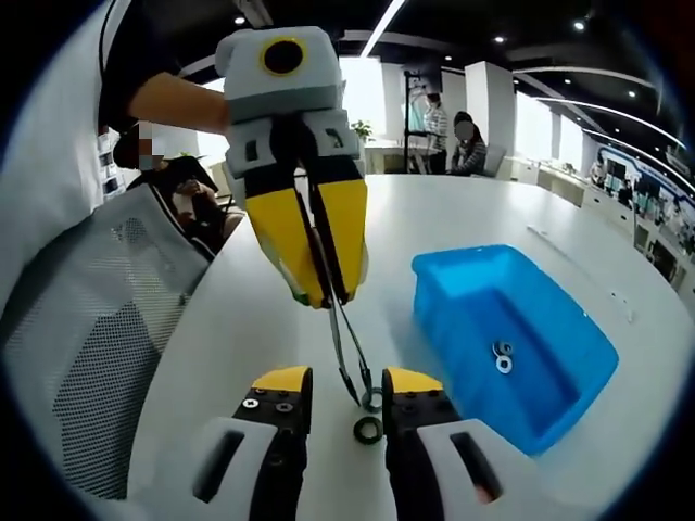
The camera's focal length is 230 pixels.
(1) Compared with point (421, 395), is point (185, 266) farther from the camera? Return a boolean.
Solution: True
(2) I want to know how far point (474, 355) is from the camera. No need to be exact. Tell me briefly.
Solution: 4 inches, roughly.
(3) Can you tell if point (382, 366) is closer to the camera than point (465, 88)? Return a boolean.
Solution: True
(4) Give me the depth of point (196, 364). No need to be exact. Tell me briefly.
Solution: I'd say 6 inches.
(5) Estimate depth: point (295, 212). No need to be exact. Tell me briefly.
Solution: Roughly 3 inches.
